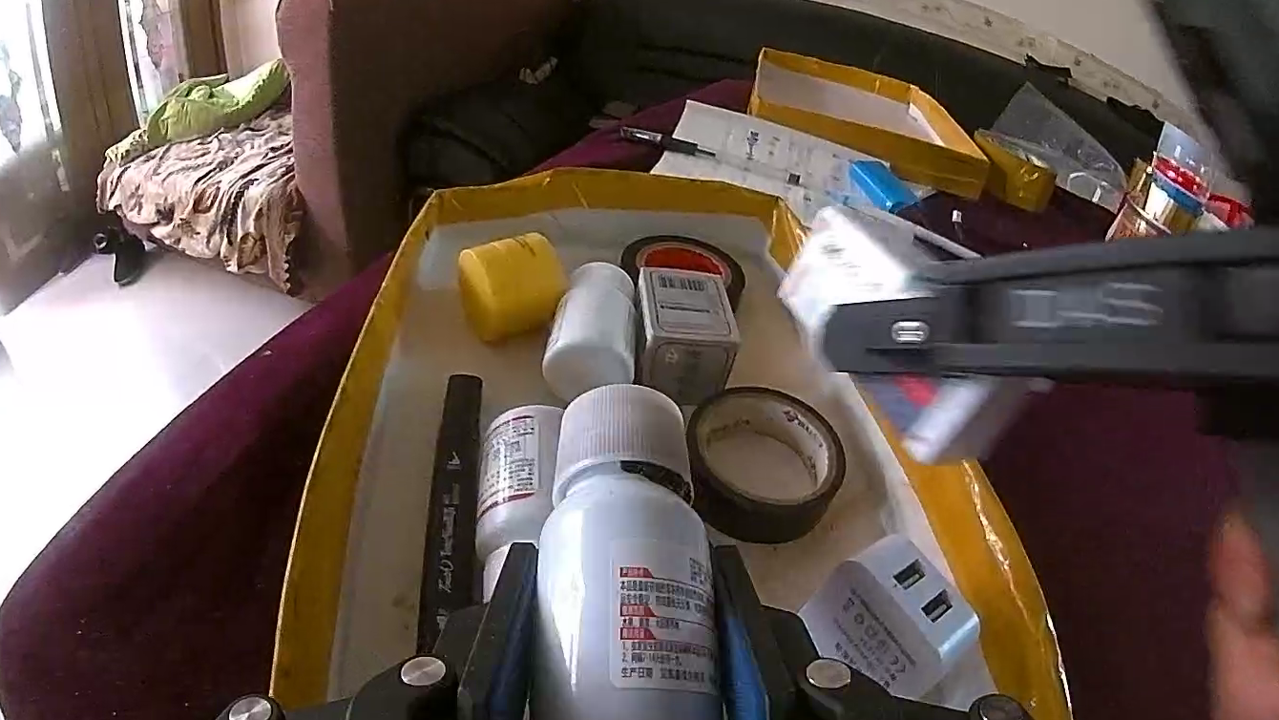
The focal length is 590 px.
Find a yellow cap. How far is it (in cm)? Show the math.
Pixel: (511, 284)
Endpoints: (460, 300), (568, 279)
Apparent size = sqrt((568 - 460)**2 + (300 - 279)**2) = 110 px
Actual size ~ 4.5 cm
Distance from the camera = focal length * actual size / apparent size = 590 * 4.5 / 110 = 24.1 cm
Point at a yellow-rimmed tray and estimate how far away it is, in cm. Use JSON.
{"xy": [344, 436], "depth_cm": 16.0}
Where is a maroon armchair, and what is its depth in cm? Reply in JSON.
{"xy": [420, 64], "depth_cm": 112.8}
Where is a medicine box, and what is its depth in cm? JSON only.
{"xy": [859, 264], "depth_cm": 14.9}
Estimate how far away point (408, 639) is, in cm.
14.8
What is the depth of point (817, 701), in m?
0.070
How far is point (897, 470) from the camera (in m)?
0.193
